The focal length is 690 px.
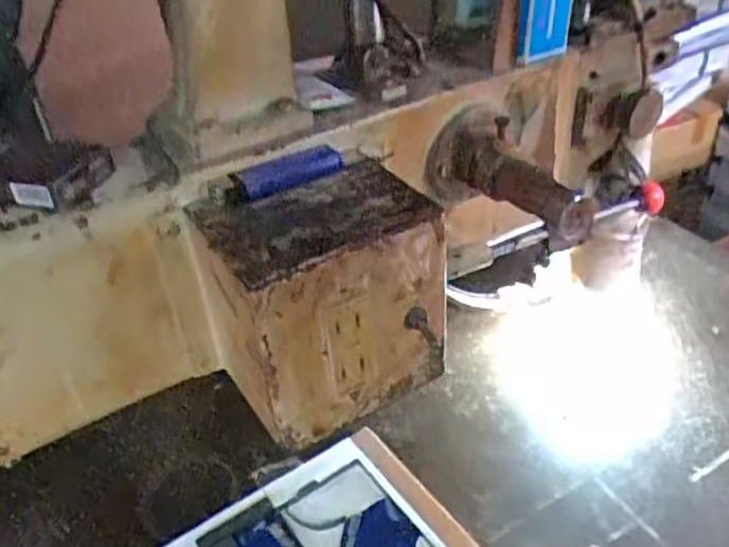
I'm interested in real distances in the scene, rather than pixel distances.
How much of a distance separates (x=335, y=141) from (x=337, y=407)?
167mm

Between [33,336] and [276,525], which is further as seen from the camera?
[276,525]

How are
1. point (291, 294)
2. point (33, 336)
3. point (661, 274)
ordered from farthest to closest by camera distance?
point (661, 274), point (33, 336), point (291, 294)

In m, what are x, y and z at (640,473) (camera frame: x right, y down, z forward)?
(0.245, 0.177, 0.611)

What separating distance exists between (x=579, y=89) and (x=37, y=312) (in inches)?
16.67

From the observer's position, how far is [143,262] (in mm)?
416

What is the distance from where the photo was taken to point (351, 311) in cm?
37.9

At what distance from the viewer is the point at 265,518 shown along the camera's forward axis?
0.563 meters

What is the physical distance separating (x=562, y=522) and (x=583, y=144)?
12.73 inches

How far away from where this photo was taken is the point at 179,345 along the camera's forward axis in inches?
18.08

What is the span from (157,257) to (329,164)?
11.8 cm

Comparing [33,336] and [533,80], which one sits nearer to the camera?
[33,336]

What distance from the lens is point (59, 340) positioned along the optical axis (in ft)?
1.354

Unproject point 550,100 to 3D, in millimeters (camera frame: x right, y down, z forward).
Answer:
(147, -137, 544)

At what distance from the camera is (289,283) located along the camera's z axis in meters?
0.347

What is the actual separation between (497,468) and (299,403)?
30.3cm

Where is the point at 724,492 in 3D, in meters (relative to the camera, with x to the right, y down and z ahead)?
(0.307, 0.187, 0.587)

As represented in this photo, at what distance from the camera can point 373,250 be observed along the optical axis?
373 mm

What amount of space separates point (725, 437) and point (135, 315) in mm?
531

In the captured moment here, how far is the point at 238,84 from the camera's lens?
43.5cm

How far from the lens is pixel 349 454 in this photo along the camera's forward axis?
0.604m

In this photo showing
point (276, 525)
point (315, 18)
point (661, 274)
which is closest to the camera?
point (315, 18)

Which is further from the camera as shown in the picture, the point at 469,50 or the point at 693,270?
the point at 693,270
